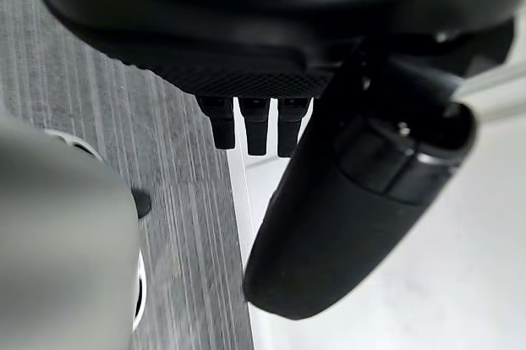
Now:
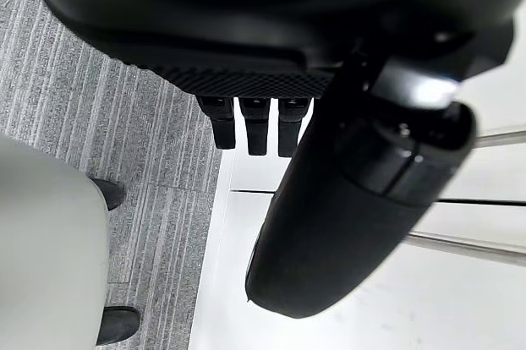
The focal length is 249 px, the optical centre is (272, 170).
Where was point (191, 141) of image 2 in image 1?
[193, 134]
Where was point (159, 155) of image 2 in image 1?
[170, 156]
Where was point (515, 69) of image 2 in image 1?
out of view
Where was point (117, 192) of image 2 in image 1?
[145, 198]
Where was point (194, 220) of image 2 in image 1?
[220, 205]
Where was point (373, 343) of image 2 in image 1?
[421, 230]
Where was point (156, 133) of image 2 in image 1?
[161, 135]
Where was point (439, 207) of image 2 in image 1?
hidden
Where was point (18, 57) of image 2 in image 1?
[8, 99]
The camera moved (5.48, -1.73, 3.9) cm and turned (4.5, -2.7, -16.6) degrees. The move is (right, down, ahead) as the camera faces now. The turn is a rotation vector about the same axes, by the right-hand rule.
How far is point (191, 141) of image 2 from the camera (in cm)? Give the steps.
Match in image 1: (193, 134)
Lens distortion: small
Corrected for the turn = (193, 134) rotated by (-4.5, 2.7, 16.6) degrees = (217, 135)
Parallax in x = 217 - 191 = 26 px
Pixels from centre = 217 - 272 = -55 px
Depth = (focal length * move right - pixels from centre * move ahead) / parallax = (249 * 5.48 - (-55) * 3.9) / 26 = (1364.52 - (-214.5)) / 26 = 1579.02 / 26 = 60.7 cm
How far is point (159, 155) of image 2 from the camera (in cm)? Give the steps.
Match in image 1: (170, 156)
Lens distortion: small
Corrected for the turn = (170, 156) rotated by (-4.5, 2.7, 16.6) degrees = (189, 149)
Parallax in x = 189 - 159 = 30 px
Pixels from centre = 189 - 272 = -83 px
Depth = (focal length * move right - pixels from centre * move ahead) / parallax = (249 * 5.48 - (-83) * 3.9) / 30 = (1364.52 - (-323.7)) / 30 = 1688.22 / 30 = 56.3 cm
